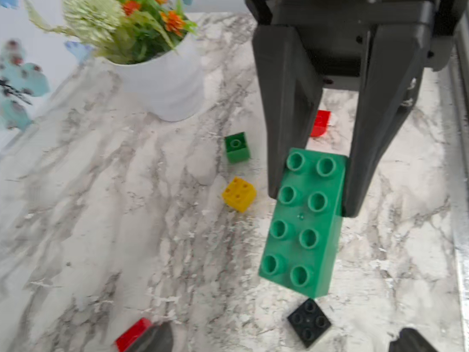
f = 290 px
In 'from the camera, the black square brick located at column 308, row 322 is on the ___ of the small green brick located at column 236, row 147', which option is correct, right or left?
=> Right
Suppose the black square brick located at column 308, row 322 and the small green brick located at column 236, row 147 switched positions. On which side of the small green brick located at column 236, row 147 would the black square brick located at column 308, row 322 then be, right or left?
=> Left
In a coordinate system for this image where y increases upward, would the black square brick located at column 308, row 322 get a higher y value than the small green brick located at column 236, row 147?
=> No
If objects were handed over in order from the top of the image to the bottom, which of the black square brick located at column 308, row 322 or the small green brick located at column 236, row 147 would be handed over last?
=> The black square brick
